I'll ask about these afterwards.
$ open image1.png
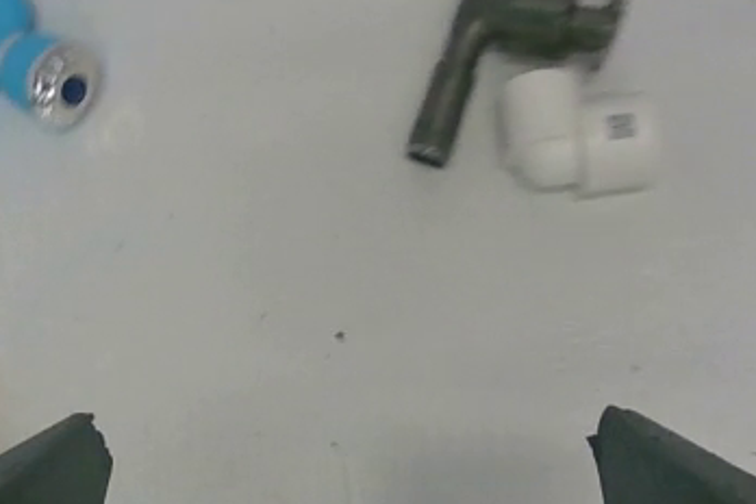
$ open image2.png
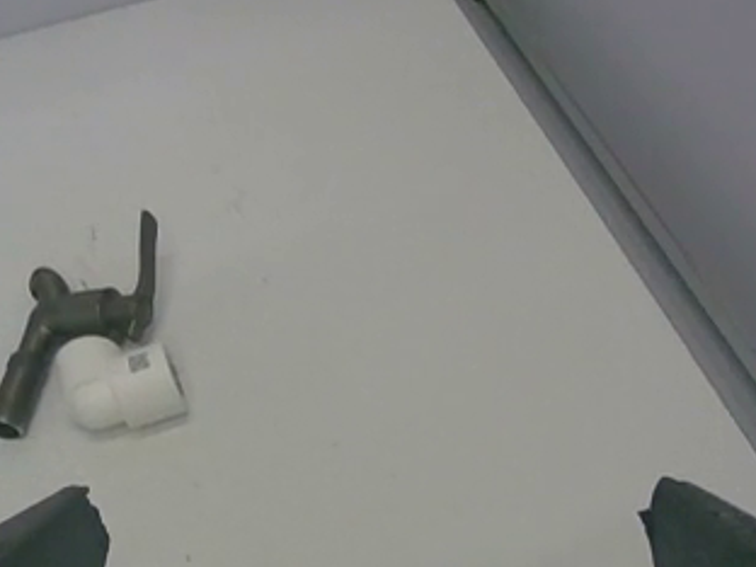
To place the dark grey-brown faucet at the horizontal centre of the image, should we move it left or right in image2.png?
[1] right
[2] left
[1] right
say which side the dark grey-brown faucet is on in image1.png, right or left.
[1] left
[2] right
[2] right
